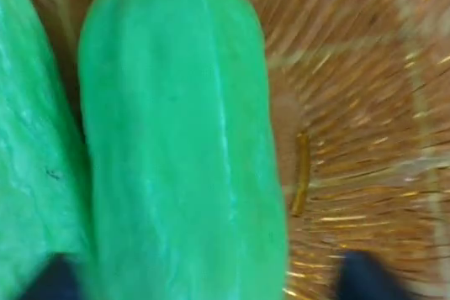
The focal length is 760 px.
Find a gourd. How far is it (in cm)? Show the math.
Pixel: (189, 205)
Edge pixels: (93, 197), (278, 182)
Size in the image = √((278 - 93)² + (197 - 182)²) = 186 px
Real size ≈ 4.1 cm
Distance = focal length × real size / size in the image = 760 × 4.1 / 186 = 16.8 cm
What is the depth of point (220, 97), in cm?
15.6
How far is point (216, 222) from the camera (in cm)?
15.5
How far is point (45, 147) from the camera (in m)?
0.169
